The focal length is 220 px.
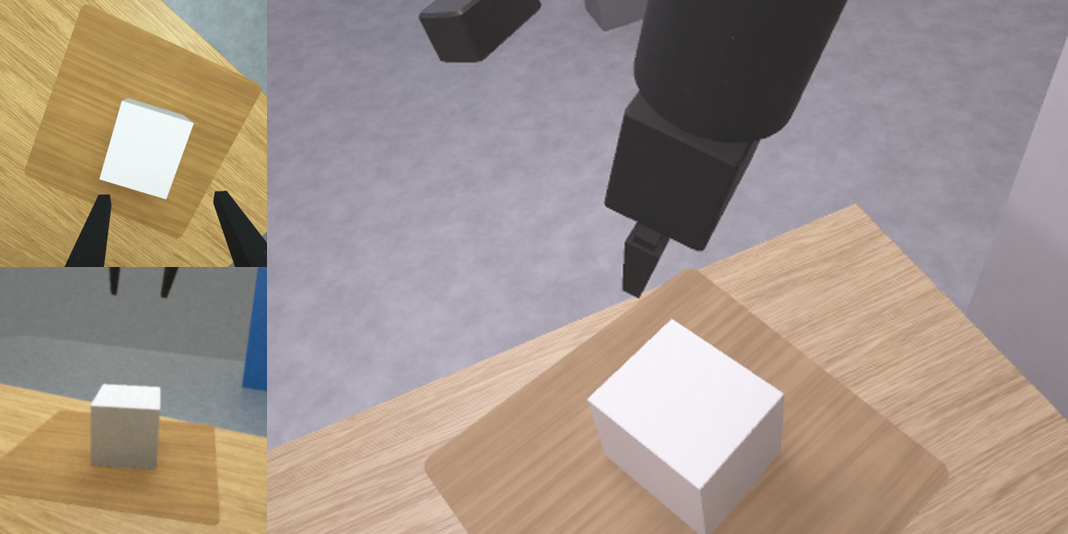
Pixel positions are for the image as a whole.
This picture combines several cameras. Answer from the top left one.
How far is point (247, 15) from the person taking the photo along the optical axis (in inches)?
36.11

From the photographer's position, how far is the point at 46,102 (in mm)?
354

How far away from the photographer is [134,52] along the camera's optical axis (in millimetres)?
330

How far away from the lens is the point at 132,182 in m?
0.278

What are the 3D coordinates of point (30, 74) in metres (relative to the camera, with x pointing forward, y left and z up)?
(0.347, 0.160, 0.091)

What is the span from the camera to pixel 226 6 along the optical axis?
91.6cm

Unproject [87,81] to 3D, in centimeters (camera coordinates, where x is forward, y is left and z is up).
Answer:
(34.3, 7.1, 8.0)

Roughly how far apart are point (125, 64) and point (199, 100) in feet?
0.418

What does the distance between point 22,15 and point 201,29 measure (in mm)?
809

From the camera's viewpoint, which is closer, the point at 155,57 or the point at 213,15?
the point at 155,57

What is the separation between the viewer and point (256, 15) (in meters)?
0.914

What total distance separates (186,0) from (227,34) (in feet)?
0.744

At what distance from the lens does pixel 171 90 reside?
1.106 ft

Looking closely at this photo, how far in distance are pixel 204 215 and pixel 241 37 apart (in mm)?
859

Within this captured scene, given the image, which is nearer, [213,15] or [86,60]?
[86,60]

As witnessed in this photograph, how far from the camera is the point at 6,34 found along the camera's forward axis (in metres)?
0.337
